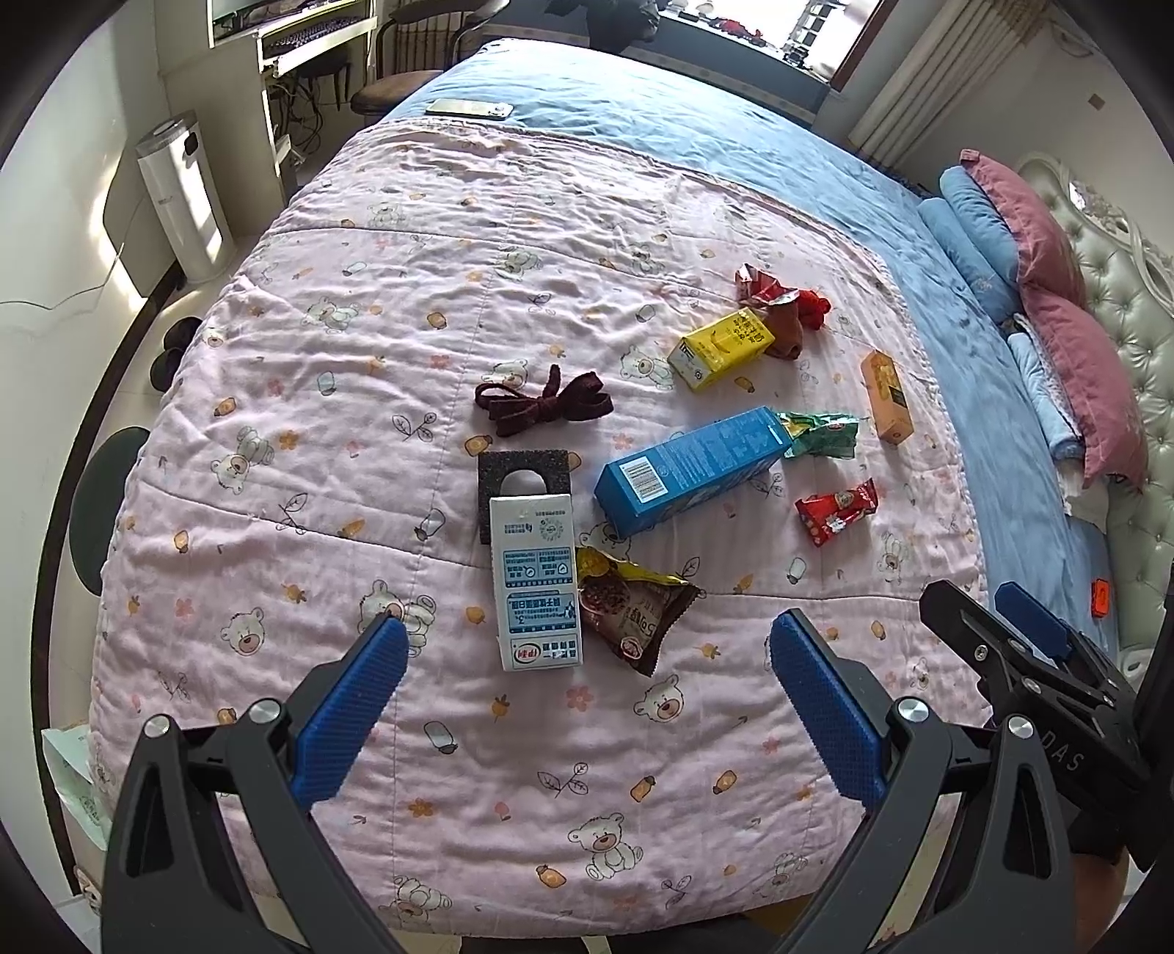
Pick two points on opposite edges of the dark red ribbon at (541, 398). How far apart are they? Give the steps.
Physical size ≈ 9.8 cm
Endpoints: (485, 410), (603, 386)
Size in the image = √((603 - 485)² + (410 - 386)²) = 120 px
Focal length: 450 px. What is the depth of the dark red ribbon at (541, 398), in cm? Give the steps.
Depth = focal length · physical size / size in the image = 450 · 9.8 / 120 = 36.8 cm
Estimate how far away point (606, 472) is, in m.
0.330
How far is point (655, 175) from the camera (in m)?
0.593
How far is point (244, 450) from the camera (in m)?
0.295
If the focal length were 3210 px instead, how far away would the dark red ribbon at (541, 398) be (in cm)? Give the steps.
Depth = focal length · physical size / size in the image = 3210 · 9.8 / 120 = 262.2 cm
